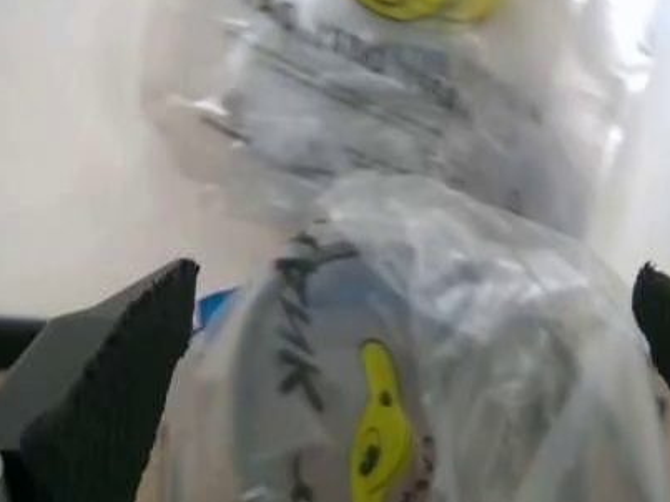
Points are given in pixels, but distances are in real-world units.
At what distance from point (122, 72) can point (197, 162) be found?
86mm

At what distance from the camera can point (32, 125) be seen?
45.0 centimetres

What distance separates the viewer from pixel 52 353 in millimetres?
88

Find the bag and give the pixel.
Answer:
(408, 424)

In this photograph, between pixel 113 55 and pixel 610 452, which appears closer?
pixel 610 452

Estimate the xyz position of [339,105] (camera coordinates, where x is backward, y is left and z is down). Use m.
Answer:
(-0.427, -0.005, -0.085)

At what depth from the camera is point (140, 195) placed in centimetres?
49.5

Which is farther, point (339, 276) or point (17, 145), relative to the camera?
point (17, 145)

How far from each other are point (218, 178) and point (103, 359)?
13.82 inches

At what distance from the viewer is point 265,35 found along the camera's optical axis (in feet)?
1.286

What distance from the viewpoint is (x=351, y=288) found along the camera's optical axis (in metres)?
0.325

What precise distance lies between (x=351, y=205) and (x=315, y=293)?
6.6cm

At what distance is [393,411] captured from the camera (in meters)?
0.327

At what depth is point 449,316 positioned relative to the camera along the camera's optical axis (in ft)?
1.102

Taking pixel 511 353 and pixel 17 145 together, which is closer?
pixel 511 353

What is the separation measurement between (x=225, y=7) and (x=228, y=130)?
2.57 inches

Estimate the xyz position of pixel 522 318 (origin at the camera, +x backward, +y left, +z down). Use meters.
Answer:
(-0.324, -0.116, 0.031)

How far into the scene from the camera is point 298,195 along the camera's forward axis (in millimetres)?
441
